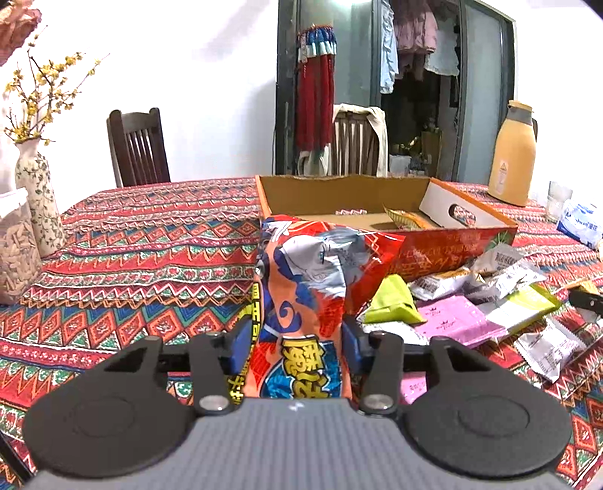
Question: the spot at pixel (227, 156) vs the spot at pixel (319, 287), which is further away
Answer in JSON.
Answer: {"estimate": "spot at pixel (227, 156)"}

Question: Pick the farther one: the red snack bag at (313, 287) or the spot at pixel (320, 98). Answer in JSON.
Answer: {"estimate": "spot at pixel (320, 98)"}

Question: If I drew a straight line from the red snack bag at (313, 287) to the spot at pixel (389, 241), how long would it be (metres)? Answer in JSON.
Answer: {"estimate_m": 0.05}

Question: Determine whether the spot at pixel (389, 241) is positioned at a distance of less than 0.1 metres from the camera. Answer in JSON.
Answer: {"estimate": false}

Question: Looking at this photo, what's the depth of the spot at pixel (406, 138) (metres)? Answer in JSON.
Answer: {"estimate_m": 3.50}

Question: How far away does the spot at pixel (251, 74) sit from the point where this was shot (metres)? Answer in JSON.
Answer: {"estimate_m": 1.62}

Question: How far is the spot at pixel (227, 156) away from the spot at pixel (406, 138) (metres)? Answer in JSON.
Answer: {"estimate_m": 2.76}

